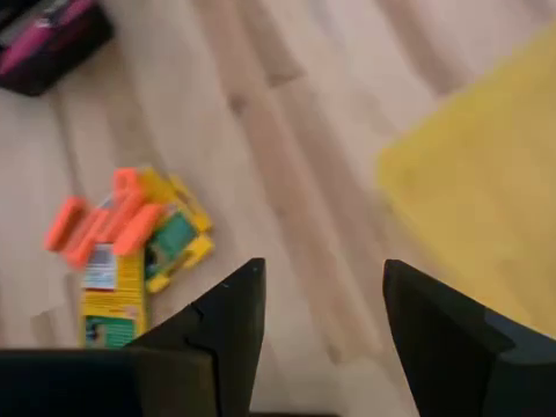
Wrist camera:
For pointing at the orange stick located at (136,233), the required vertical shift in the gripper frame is down.
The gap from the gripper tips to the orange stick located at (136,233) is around 25.6 cm.
